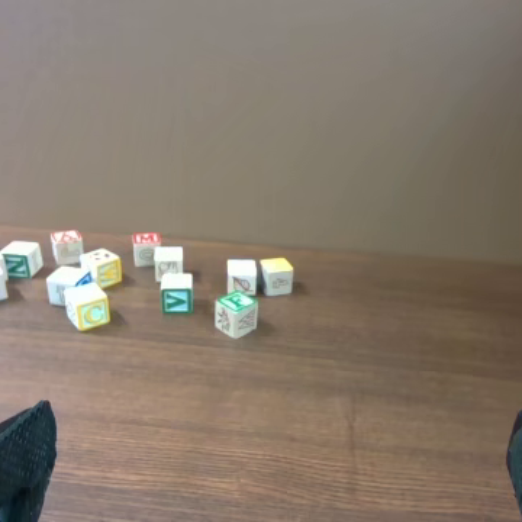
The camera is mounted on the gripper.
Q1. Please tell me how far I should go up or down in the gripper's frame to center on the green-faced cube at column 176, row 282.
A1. down 14.4 cm

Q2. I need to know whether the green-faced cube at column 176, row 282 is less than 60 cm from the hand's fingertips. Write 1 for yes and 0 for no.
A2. 1

